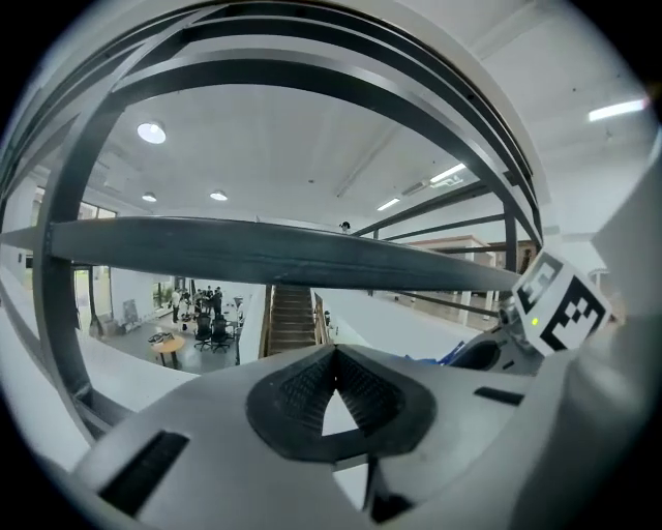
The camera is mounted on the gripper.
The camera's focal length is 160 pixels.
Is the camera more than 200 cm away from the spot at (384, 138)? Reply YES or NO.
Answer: YES.
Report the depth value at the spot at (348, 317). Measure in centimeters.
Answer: The depth is 226.4 cm.
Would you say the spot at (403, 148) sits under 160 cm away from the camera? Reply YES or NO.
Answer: NO.
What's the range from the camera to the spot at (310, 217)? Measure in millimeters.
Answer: It's 6480 mm away.
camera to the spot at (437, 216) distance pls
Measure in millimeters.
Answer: Maybe 4945 mm.
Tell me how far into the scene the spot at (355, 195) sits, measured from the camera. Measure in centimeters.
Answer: Estimated at 625.1 cm.
